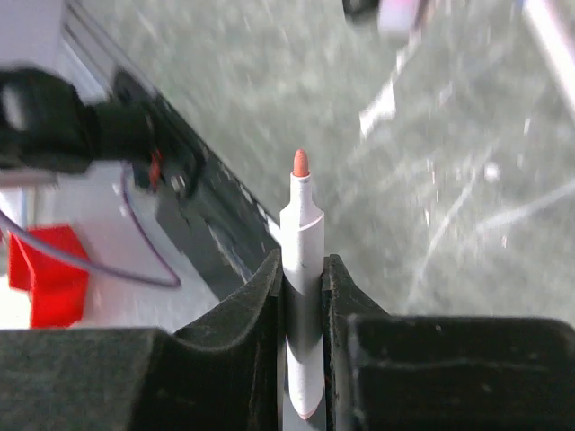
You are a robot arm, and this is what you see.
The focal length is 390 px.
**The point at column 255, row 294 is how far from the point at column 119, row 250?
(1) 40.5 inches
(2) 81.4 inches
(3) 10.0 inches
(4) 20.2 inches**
(4)

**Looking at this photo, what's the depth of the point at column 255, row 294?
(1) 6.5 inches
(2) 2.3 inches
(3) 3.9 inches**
(3)

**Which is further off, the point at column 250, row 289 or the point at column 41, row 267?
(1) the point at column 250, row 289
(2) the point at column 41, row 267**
(2)

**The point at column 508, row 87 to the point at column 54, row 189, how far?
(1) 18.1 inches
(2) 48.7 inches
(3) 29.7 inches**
(3)

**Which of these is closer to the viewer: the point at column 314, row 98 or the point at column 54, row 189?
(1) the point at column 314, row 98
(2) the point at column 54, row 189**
(1)

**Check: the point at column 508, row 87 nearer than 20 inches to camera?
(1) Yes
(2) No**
(1)

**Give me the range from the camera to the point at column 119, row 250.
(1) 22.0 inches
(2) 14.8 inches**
(1)

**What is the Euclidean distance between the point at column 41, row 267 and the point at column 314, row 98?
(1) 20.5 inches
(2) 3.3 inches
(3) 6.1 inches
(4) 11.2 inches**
(1)

